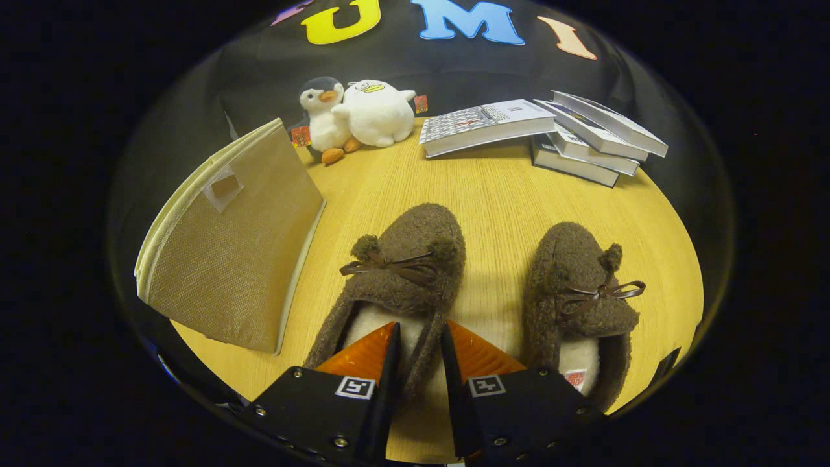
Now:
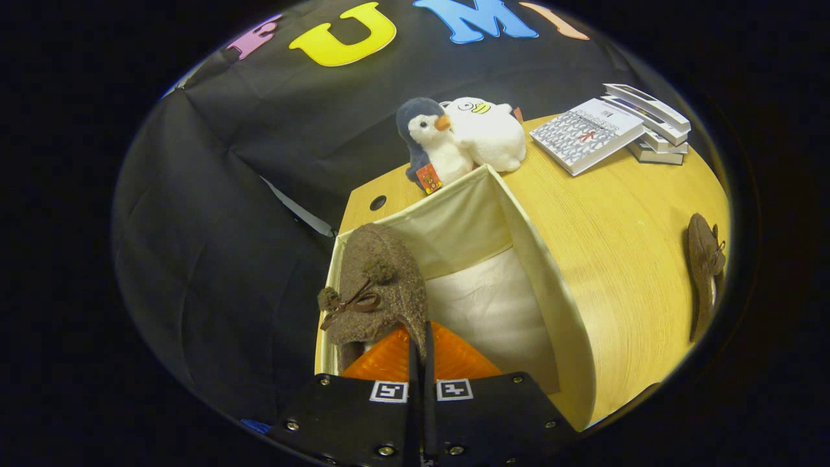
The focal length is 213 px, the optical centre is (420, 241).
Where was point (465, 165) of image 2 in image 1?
[334, 132]
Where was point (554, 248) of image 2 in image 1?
[350, 209]
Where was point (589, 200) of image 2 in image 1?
[421, 178]
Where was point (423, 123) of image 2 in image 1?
[310, 95]
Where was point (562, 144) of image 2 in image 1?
[436, 128]
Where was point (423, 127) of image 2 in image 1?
[309, 98]
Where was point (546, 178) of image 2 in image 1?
[399, 155]
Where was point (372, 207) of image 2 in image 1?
hidden
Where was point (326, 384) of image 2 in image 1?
on the gripper
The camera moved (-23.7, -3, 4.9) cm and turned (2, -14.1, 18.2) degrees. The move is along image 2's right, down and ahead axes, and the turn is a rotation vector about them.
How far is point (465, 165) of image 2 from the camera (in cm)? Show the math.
Same point in image 1: (334, 132)
Lens distortion: too large to triangulate
Estimated depth: about 36.0 cm
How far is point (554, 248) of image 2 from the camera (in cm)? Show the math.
Same point in image 1: (350, 209)
Lens distortion: too large to triangulate
Estimated depth: about 27.4 cm
